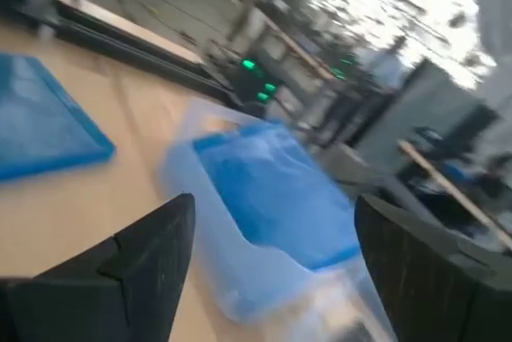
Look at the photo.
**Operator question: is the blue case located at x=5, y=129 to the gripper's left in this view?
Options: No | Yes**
Yes

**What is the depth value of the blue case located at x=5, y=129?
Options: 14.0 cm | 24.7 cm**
24.7 cm

